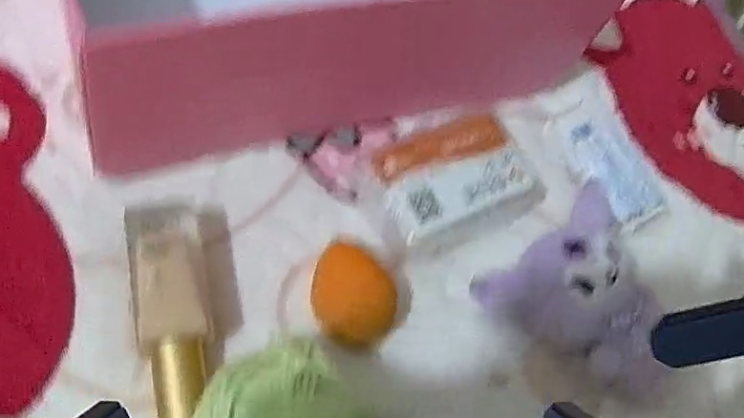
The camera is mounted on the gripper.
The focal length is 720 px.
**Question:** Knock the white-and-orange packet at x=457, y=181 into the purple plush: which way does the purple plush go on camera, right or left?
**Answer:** right

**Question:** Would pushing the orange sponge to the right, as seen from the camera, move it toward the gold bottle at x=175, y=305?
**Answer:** no

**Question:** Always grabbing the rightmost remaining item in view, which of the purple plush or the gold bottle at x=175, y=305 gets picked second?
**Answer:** the gold bottle

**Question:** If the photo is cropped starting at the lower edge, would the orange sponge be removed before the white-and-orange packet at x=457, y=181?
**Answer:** yes

